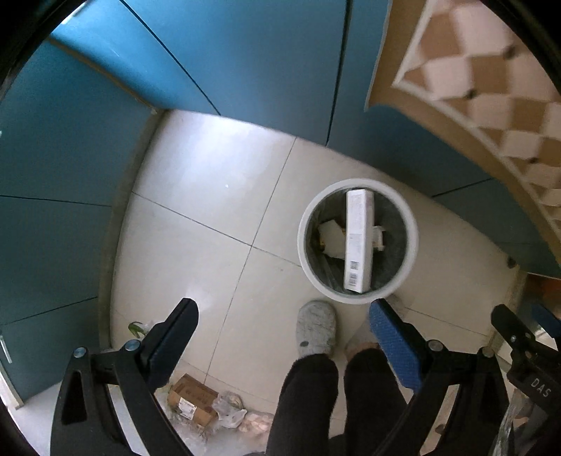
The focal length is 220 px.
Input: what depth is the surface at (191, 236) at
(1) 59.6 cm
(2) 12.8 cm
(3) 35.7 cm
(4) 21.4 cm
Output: 1
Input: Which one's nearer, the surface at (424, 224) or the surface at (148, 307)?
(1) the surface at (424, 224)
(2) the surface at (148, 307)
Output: 1
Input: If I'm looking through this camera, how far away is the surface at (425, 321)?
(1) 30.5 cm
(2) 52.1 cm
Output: 2
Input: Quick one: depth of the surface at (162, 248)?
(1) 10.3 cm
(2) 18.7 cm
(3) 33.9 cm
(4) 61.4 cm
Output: 4
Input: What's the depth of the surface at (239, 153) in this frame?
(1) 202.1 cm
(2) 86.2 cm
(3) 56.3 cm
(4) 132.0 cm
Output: 3
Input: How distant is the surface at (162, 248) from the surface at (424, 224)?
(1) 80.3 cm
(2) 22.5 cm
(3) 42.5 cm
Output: 1
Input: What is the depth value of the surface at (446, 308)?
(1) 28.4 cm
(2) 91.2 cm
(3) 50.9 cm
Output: 3
